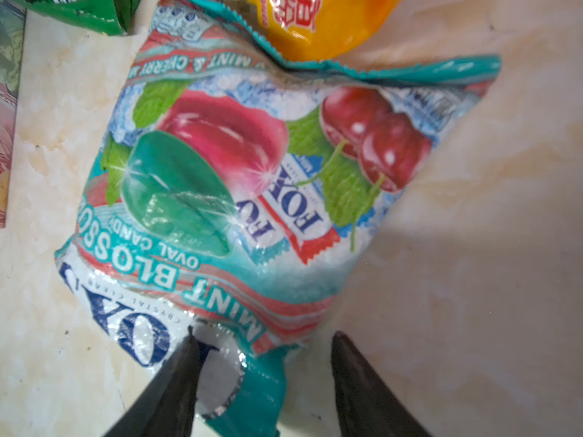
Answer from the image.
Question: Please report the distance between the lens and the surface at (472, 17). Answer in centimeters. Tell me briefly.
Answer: From the viewpoint of this photo, the surface at (472, 17) is 9.2 cm away.

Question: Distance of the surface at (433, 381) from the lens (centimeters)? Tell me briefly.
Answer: Measured from the camera, the surface at (433, 381) is 9.3 cm away.

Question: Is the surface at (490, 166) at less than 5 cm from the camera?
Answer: no

